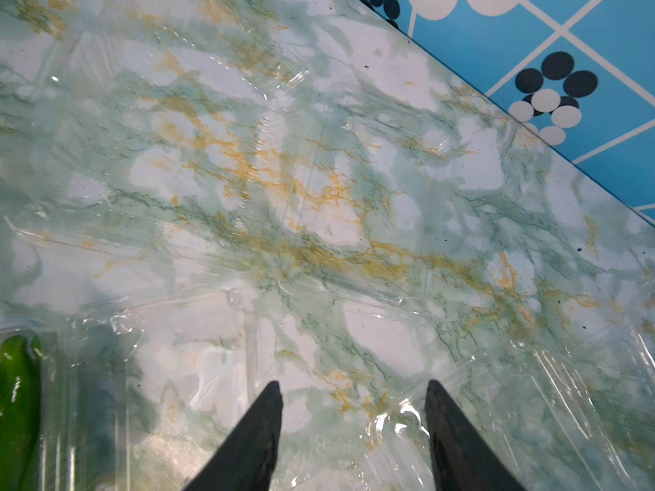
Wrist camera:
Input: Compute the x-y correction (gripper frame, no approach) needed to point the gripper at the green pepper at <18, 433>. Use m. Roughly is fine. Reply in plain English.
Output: It's 0.22 meters left and 0.10 meters down in the gripper's frame.
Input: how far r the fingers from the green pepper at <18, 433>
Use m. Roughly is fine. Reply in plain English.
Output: I'd put it at 0.24 meters.
